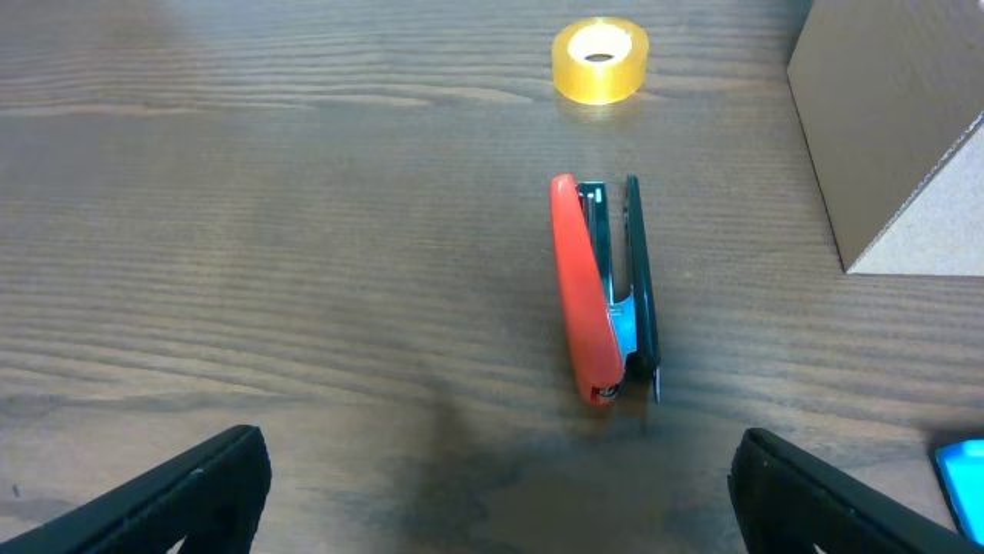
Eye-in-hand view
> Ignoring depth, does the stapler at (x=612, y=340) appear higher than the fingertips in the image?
yes
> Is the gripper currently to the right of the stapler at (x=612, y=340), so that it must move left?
no
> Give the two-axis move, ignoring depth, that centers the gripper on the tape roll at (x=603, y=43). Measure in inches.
2.4 inches to the right and 2.7 inches up
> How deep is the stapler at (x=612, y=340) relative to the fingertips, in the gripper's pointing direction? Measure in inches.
3.1 inches
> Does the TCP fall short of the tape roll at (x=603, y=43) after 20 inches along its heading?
no
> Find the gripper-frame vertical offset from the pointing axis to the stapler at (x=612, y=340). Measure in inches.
1.0 inches down
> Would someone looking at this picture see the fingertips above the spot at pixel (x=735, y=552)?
yes
